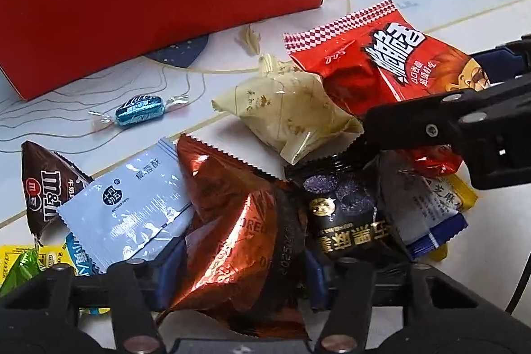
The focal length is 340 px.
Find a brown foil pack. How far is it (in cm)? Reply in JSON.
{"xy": [245, 239], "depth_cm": 12.8}
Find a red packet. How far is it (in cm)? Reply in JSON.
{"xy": [371, 58], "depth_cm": 14.3}
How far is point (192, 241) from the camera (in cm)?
14.1
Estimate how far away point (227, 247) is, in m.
0.126
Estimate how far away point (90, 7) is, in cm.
19.6
